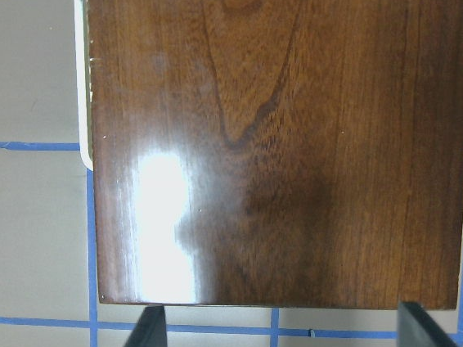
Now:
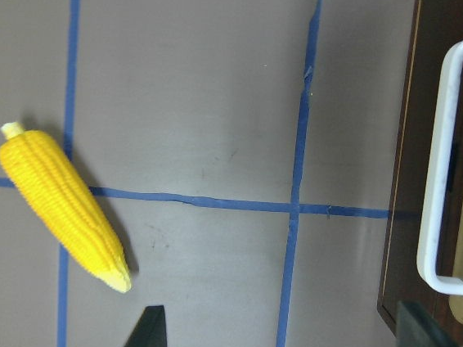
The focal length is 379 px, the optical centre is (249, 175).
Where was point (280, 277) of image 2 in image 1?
[85, 207]
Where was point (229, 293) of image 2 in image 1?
[45, 223]
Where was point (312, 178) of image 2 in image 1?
hidden
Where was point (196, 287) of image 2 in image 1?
[18, 219]
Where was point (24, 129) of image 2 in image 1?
out of view
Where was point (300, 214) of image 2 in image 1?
hidden
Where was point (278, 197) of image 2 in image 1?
[75, 138]
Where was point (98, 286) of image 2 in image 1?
out of view
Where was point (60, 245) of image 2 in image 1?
out of view
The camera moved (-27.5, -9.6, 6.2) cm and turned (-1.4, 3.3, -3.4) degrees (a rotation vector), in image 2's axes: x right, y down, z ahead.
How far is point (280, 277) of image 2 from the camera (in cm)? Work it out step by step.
Same point in image 1: (85, 207)
Lens distortion: small
Corrected for the turn = (85, 207) rotated by (1.4, -3.3, 3.4) degrees = (57, 188)
Shift in x = 57 - 280 = -223 px
Pixels from centre = 57 - 249 = -192 px
Depth = (focal length * move right - pixels from centre * move ahead) / shift = (379 * (-27.5) - (-192) * 6.2) / (-223) = (-10422.5 - (-1190.4)) / (-223) = -9232.1 / (-223) = 41.4 cm
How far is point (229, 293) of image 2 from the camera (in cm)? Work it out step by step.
Same point in image 1: (45, 223)
Lens distortion: small
Corrected for the turn = (45, 223) rotated by (1.4, -3.3, 3.4) degrees = (14, 202)
Shift in x = 14 - 229 = -215 px
Pixels from centre = 14 - 249 = -235 px
Depth = (focal length * move right - pixels from centre * move ahead) / shift = (379 * (-27.5) - (-235) * 6.2) / (-215) = (-10422.5 - (-1457)) / (-215) = -8965.5 / (-215) = 41.7 cm
